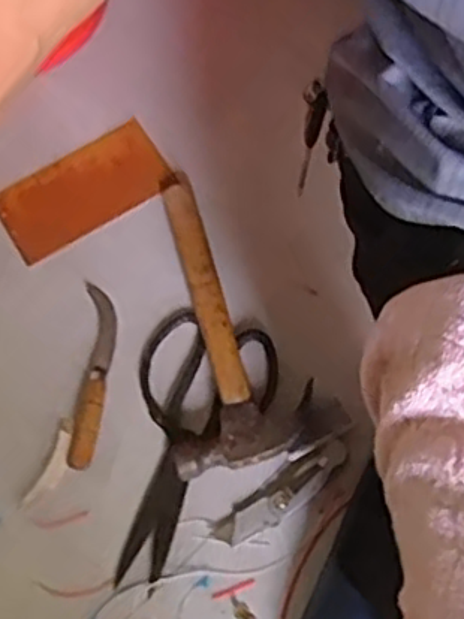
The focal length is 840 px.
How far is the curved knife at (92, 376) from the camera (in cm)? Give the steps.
Opposite edges: (103, 290), (84, 468)
True size across the view ≈ 17.2 cm
Size in the image = sqrt((103 - 84)^2 + (468 - 290)^2) = 179 px
Distance = focal length * true size / size in the image = 840 * 17.2 / 179 = 80.7 cm
